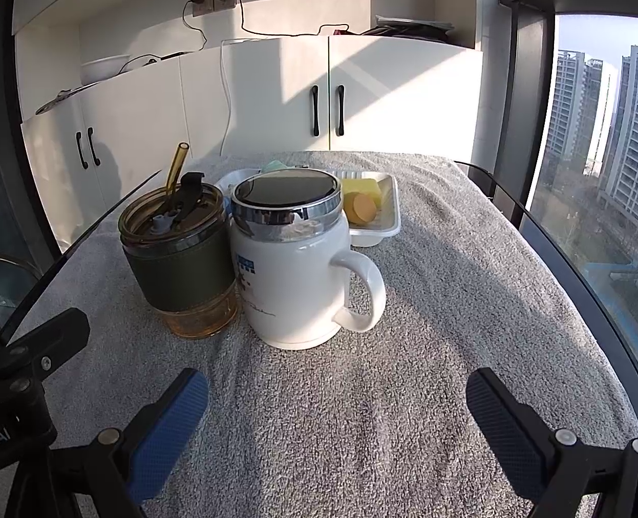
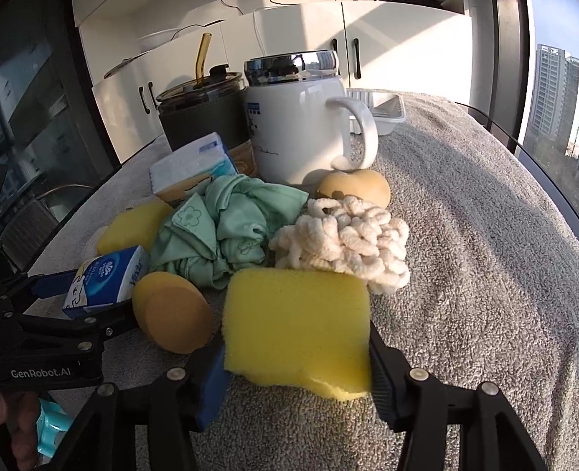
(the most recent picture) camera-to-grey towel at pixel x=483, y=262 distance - 137 millimeters
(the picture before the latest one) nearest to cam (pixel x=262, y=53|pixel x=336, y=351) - pixel x=336, y=351
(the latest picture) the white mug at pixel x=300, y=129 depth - 181 millimeters
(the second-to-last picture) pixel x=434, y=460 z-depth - 159 millimeters
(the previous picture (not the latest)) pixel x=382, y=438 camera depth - 176 millimeters
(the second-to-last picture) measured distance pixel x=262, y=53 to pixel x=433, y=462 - 822 millimeters
